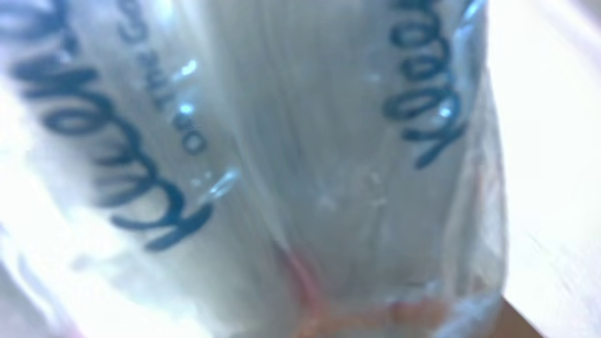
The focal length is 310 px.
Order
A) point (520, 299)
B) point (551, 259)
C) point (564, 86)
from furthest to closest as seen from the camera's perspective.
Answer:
point (520, 299) > point (551, 259) > point (564, 86)

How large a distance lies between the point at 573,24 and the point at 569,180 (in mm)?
188

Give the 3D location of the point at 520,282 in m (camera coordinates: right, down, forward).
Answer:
(0.393, 0.202, 0.532)

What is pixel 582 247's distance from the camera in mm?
409

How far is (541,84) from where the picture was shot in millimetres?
317

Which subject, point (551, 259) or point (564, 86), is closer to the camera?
point (564, 86)

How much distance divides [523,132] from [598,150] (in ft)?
0.223

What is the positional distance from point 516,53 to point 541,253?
12.89 inches

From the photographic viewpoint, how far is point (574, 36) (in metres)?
0.277

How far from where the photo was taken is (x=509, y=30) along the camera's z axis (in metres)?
0.304

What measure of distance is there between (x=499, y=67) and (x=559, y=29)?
58 mm

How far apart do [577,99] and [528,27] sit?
3.57 inches

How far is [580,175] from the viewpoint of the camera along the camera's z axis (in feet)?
1.147

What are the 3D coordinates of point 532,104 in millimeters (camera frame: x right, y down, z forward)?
(261, -70, 335)

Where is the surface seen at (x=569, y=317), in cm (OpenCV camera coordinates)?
(45.7, 25.2, 50.8)

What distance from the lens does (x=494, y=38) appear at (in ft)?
1.042

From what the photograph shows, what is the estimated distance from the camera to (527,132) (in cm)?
35.8

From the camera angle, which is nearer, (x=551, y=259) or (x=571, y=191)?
(x=571, y=191)

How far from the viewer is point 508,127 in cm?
36.8

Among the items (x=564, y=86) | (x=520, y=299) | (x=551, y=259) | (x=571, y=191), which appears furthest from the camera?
(x=520, y=299)

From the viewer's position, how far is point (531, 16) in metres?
0.286

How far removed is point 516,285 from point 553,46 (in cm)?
44.2
